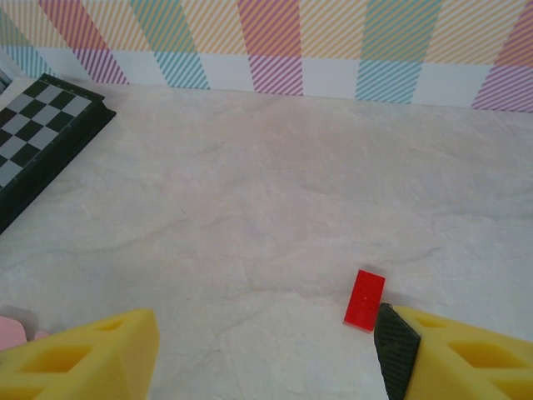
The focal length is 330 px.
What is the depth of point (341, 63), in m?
0.495
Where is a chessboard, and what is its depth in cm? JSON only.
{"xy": [52, 120], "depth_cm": 56.8}
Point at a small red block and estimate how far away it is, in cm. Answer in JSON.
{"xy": [361, 312], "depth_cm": 36.2}
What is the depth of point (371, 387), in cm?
34.3
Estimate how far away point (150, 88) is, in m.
0.635
